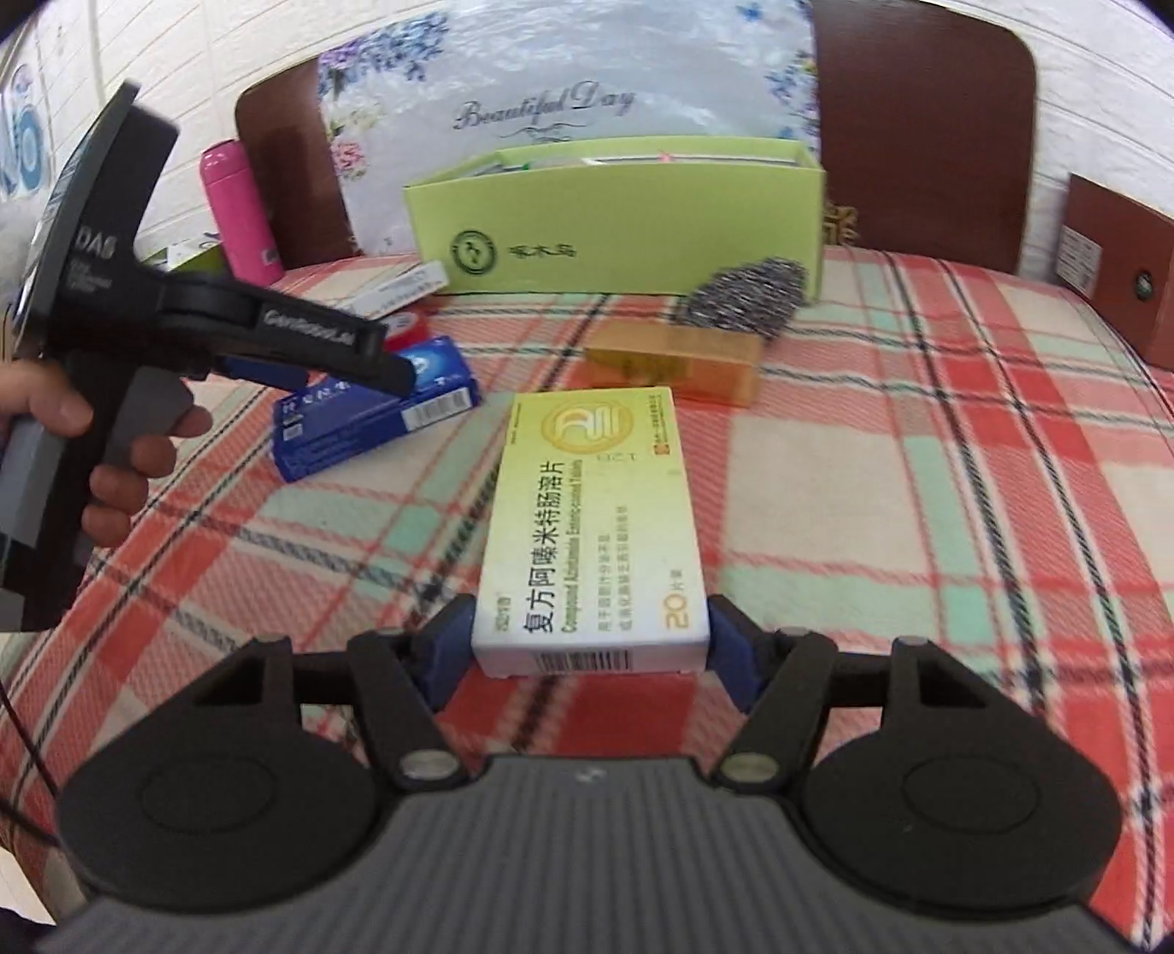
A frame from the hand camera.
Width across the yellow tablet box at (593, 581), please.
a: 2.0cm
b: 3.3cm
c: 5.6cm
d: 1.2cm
c: 5.6cm
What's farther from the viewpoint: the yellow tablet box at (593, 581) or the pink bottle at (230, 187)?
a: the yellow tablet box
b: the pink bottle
b: the pink bottle
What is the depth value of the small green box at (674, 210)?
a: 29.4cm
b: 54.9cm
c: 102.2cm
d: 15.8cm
a: 29.4cm
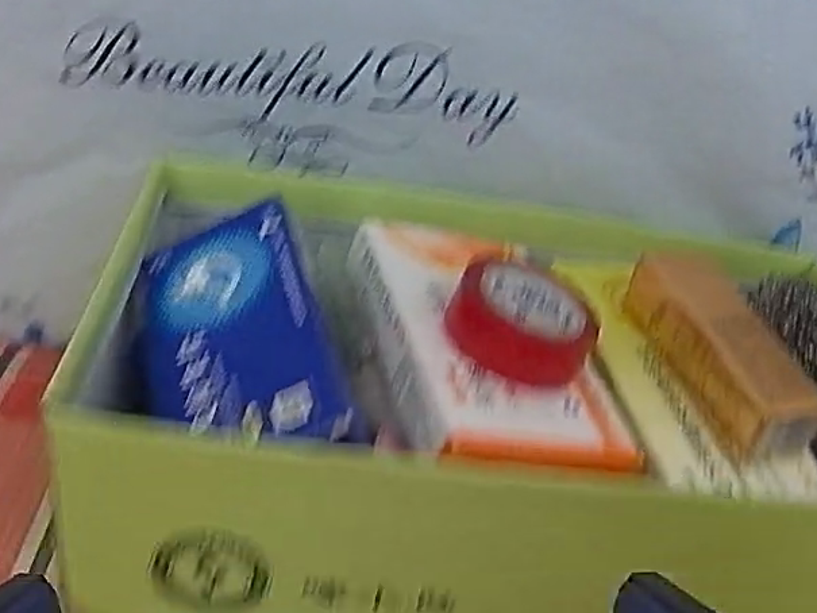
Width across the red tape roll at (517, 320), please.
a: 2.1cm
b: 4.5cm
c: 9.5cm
b: 4.5cm
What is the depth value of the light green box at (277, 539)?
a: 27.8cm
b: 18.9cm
a: 27.8cm
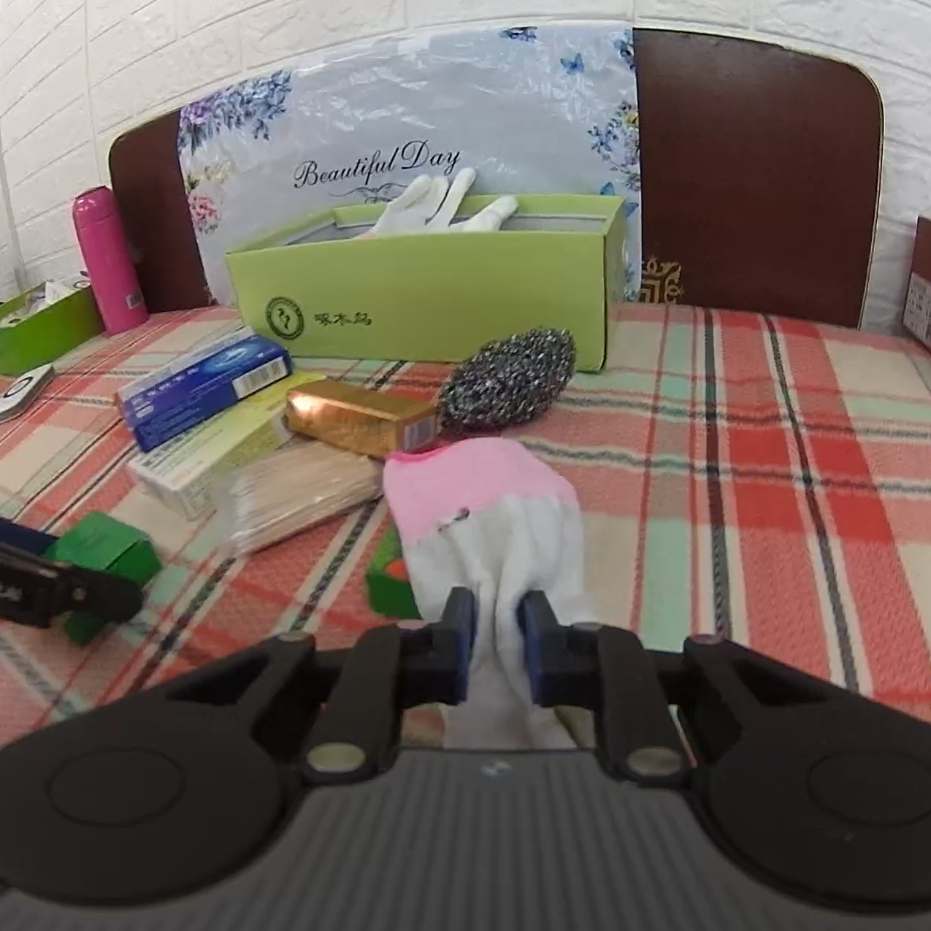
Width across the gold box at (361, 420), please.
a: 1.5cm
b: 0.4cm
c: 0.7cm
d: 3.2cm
d: 3.2cm
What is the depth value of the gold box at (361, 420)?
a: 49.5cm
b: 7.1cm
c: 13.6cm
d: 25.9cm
d: 25.9cm
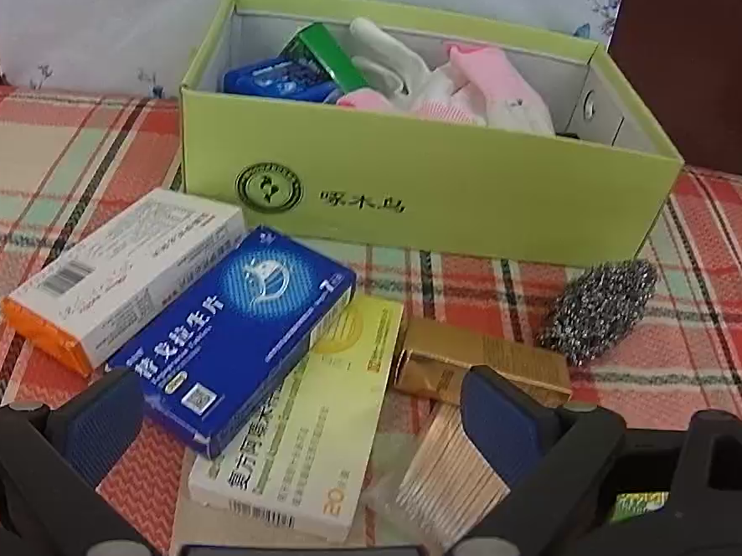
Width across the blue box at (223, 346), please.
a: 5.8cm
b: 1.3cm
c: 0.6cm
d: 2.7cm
a: 5.8cm
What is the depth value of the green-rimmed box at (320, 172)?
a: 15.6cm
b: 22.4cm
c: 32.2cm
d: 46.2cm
c: 32.2cm
